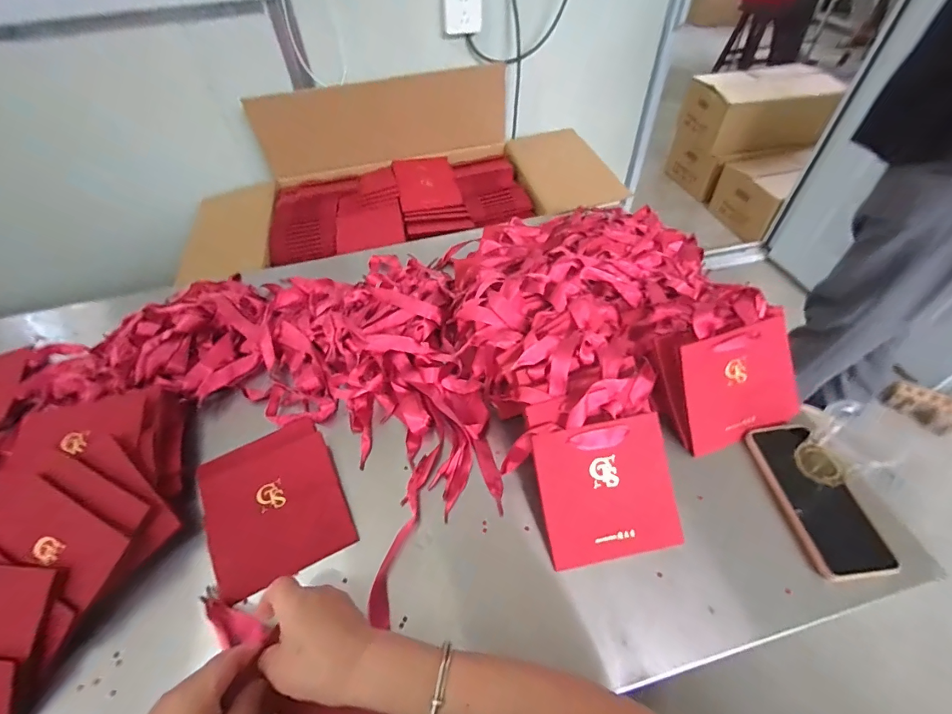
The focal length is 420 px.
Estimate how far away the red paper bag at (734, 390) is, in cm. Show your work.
Edge pixels: (656, 401), (792, 363)
True span across the view ≈ 17.2 cm
Span in the image = √((792 - 656)² + (401 - 363)²) = 141 px
Depth = focal length × true span / span in the image = 420 × 17.2 / 141 = 51.2 cm
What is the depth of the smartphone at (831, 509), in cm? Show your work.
Edge pixels: (763, 428), (864, 576)
True span across the view ≈ 19.6 cm
Span in the image = √((864 - 763)² + (576 - 428)²) = 179 px
Depth = focal length × true span / span in the image = 420 × 19.6 / 179 = 46.0 cm
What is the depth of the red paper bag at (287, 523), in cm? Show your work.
Edge pixels: (206, 543), (341, 482)
True span across the view ≈ 16.9 cm
Span in the image = √((341 - 206)² + (543 - 482)²) = 148 px
Depth = focal length × true span / span in the image = 420 × 16.9 / 148 = 48.0 cm
